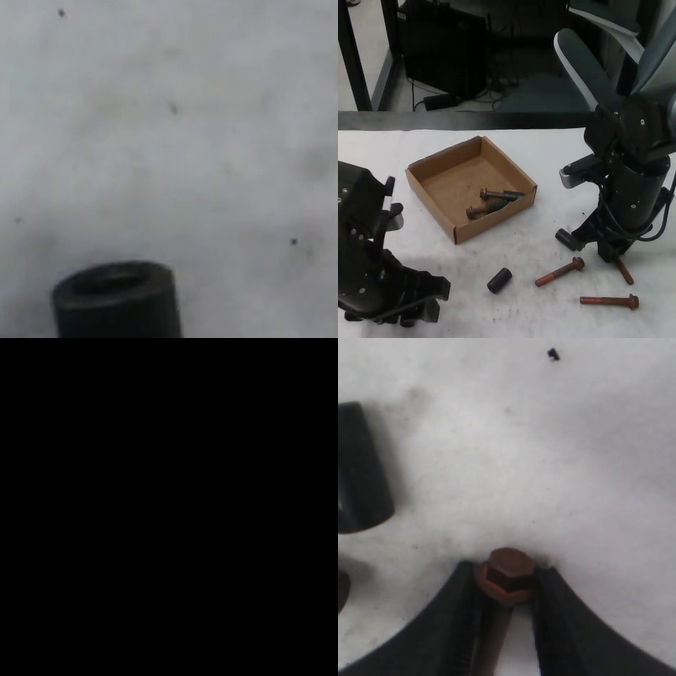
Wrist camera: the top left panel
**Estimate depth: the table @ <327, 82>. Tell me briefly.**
From where the picture was taken, the table @ <327, 82> is about 0.129m away.

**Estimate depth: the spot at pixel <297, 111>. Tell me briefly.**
From where the picture was taken, the spot at pixel <297, 111> is about 0.128m away.

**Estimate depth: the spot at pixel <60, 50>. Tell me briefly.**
From where the picture was taken, the spot at pixel <60, 50> is about 0.115m away.

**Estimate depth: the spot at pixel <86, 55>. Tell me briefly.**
From where the picture was taken, the spot at pixel <86, 55> is about 0.117m away.

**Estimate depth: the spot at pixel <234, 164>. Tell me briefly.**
From where the picture was taken, the spot at pixel <234, 164> is about 0.126m away.

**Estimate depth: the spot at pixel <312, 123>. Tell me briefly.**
From where the picture was taken, the spot at pixel <312, 123> is about 0.129m away.

